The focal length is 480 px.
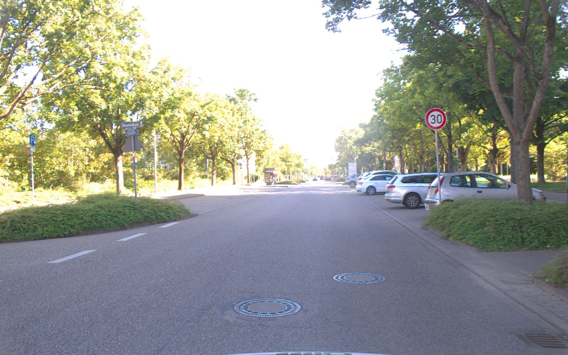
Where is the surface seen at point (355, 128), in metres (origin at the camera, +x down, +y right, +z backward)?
(-6.90, 10.62, -75.69)

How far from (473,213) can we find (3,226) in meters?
12.0

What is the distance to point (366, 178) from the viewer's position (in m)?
34.4

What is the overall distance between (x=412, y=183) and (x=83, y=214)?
13.0m

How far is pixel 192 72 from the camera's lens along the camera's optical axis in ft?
128

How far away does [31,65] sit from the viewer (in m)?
19.2

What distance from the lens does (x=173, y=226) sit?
14978 millimetres

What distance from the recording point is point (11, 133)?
2452 cm

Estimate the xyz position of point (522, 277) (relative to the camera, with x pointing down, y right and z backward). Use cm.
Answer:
(135, 322, -657)

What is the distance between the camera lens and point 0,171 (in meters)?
22.3

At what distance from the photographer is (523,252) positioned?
8657mm

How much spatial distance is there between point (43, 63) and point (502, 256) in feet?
60.2

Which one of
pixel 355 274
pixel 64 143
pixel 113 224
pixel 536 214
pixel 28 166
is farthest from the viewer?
pixel 64 143

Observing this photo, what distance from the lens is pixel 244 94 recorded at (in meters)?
49.1

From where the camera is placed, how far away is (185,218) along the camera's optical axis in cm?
1779

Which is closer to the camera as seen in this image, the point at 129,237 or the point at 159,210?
the point at 129,237

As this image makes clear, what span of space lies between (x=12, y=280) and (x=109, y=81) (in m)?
10.9

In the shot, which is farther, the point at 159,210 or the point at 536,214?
the point at 159,210

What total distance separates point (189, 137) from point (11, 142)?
1828 cm

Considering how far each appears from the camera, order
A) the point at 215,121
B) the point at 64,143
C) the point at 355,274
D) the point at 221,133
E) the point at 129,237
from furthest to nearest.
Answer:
the point at 221,133 → the point at 215,121 → the point at 64,143 → the point at 129,237 → the point at 355,274

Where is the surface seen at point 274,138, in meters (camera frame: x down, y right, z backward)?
(-5.44, -2.16, -75.50)

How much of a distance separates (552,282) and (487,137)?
37455 mm
